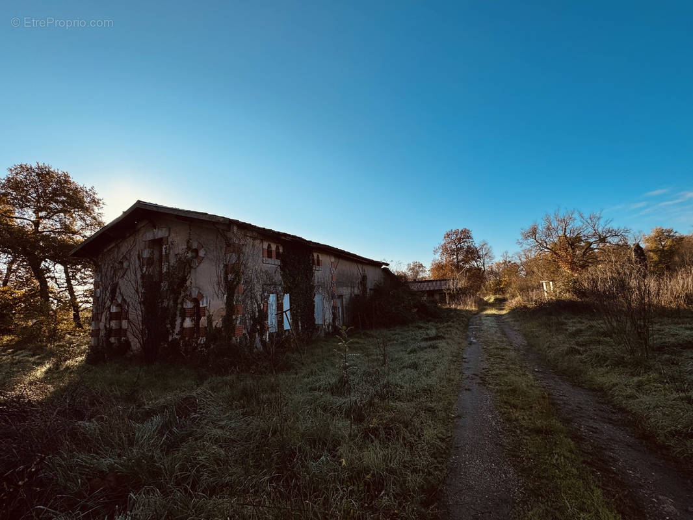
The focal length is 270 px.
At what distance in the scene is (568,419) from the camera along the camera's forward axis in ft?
15.2

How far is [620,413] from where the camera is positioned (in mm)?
4789

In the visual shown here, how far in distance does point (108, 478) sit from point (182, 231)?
7.96 metres

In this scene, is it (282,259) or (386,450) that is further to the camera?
(282,259)

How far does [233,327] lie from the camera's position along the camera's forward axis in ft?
28.3

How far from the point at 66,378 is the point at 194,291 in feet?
13.2

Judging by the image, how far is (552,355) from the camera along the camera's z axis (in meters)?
8.32

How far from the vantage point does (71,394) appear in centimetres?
528

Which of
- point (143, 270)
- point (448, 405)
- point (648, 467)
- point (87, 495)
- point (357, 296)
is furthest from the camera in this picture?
point (357, 296)

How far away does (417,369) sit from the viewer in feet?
23.8

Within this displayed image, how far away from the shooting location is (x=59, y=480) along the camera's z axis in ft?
9.61

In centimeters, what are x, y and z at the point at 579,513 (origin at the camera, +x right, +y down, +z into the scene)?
(227, 247, 262)

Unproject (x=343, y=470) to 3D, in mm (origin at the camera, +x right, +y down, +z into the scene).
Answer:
(-35, 2525, 3225)

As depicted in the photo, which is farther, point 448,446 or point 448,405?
point 448,405

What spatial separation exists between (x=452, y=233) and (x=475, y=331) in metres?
27.1

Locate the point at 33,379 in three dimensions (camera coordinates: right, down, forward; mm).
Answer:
(-8877, 3402, 7617)

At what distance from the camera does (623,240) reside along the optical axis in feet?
75.7

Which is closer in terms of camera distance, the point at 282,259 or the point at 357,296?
the point at 282,259

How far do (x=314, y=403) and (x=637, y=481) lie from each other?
4471 mm

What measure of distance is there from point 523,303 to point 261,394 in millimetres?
22531

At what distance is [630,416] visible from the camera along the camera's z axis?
4.61m

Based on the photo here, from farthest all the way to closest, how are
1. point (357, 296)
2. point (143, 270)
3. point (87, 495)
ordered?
point (357, 296)
point (143, 270)
point (87, 495)

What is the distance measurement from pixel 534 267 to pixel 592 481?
1141 inches
